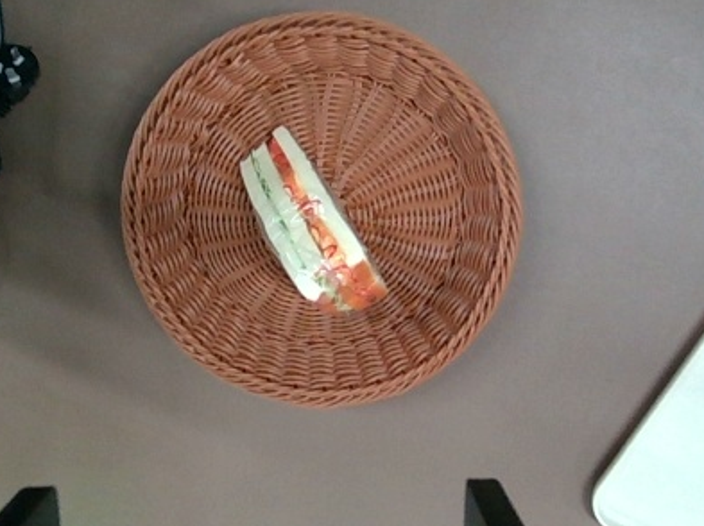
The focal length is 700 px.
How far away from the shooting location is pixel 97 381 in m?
0.615

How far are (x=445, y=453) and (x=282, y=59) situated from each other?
1.181 ft

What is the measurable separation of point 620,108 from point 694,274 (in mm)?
149

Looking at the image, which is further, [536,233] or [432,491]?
[432,491]

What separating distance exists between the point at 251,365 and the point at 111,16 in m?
0.291

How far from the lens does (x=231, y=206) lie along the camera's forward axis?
55.1 cm

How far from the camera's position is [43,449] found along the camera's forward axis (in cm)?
63.7

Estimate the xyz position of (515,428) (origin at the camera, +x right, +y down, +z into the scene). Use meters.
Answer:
(0.141, 0.144, 0.603)

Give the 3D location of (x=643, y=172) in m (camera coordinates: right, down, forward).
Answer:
(0.227, -0.070, 0.539)

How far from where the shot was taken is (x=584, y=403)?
1.944 feet

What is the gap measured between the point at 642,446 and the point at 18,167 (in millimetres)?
575

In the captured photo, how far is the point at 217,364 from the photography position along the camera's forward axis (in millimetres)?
540

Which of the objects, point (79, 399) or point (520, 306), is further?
point (79, 399)

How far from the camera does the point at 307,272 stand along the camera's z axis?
45.1 centimetres

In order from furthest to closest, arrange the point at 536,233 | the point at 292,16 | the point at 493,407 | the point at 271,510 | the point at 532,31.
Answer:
the point at 271,510 → the point at 493,407 → the point at 536,233 → the point at 532,31 → the point at 292,16

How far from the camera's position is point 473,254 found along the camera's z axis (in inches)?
21.03

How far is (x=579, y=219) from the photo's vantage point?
551 millimetres

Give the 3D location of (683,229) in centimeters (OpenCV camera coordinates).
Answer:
(26.3, -2.6, 54.8)

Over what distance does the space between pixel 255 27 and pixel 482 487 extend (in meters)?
0.404

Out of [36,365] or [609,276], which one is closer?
[609,276]

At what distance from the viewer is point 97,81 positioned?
1.787 feet

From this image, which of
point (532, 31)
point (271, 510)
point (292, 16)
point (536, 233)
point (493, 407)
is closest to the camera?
point (292, 16)

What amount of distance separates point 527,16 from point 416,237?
0.184m
